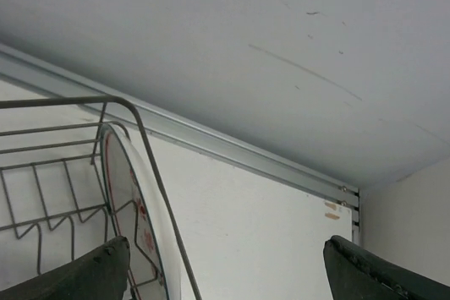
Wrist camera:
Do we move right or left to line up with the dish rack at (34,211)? My answer: left.
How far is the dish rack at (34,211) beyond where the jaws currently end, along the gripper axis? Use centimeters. Approximately 13.4 centimeters.
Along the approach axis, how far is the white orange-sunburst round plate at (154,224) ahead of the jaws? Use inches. That'd be 1.5 inches.
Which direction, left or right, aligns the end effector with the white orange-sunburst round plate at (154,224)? My answer: left.
